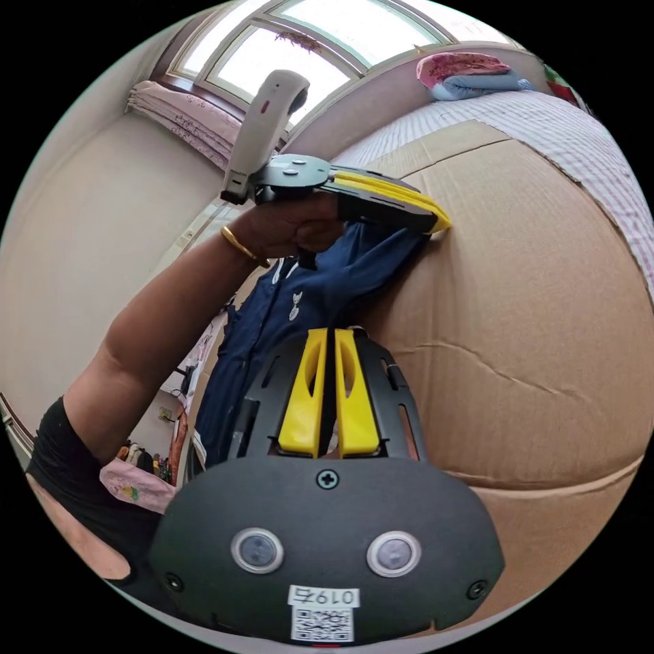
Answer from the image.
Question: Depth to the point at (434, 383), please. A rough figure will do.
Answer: 6 inches

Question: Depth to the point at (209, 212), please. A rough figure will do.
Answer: 63 inches

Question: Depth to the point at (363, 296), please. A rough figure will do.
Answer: 9 inches

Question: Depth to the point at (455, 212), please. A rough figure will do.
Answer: 8 inches

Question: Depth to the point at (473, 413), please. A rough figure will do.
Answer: 4 inches

